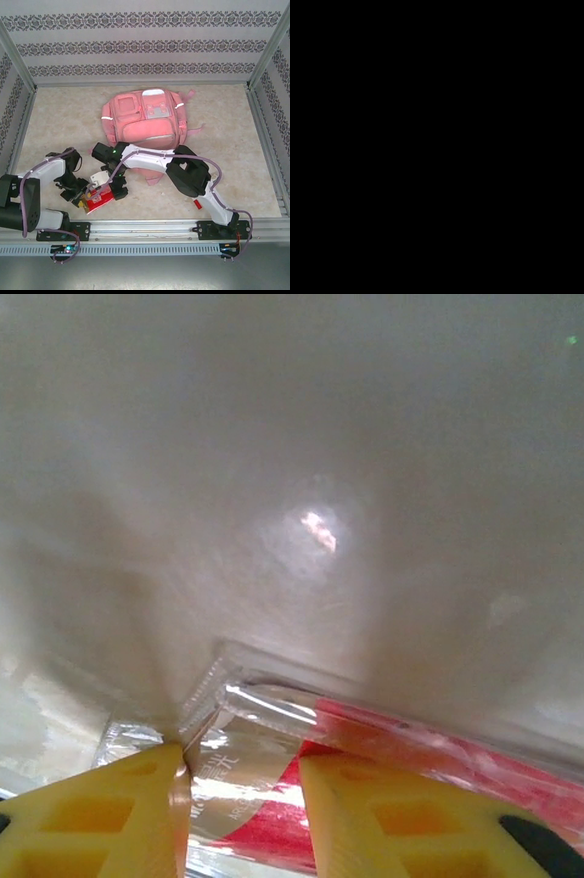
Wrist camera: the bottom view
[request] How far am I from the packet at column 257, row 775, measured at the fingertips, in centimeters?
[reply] 0.8 cm
